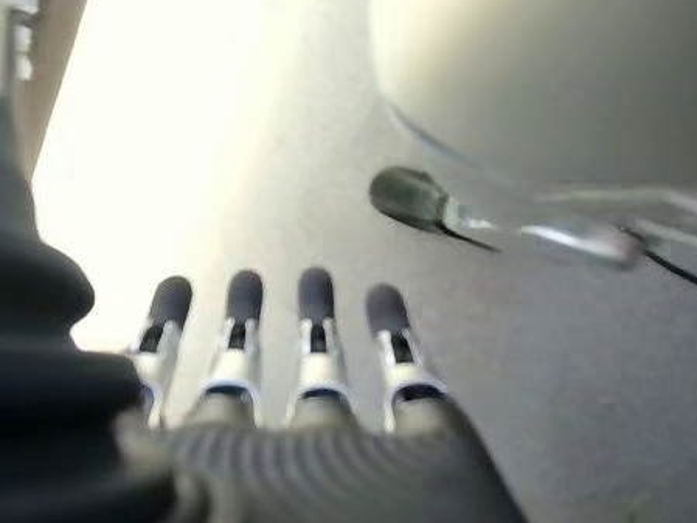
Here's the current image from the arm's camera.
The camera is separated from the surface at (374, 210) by 594 mm.
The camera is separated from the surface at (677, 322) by 569 mm.
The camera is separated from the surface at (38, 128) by 459 mm.
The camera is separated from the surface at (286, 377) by 618 mm.
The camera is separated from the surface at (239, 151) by 602 mm.
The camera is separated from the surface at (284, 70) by 591 mm.
